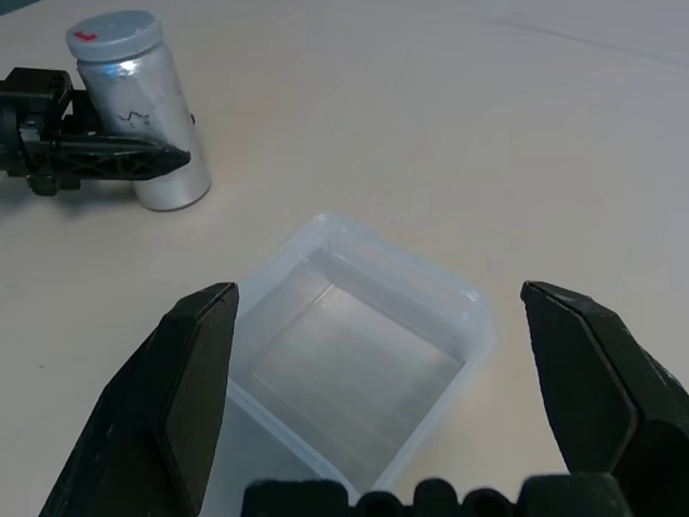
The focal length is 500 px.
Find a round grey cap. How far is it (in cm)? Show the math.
Position in the image: (116, 35)
Edge pixels: (68, 45), (159, 27)
Apparent span = √((159 − 68)² + (45 − 27)²) = 93 px
True span ≈ 5.1 cm
Distance = focal length × true span ÷ apparent span = 500 × 5.1 ÷ 93 = 27.4 cm
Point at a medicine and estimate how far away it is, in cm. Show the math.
Position in the image: (125, 63)
Edge pixels: (104, 125), (183, 94)
Apparent span = √((183 − 104)² + (125 − 94)²) = 85 px
True span ≈ 5.3 cm
Distance = focal length × true span ÷ apparent span = 500 × 5.3 ÷ 85 = 31.2 cm
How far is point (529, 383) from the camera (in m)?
0.238
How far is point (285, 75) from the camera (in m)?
0.483
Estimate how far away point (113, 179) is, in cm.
32.0
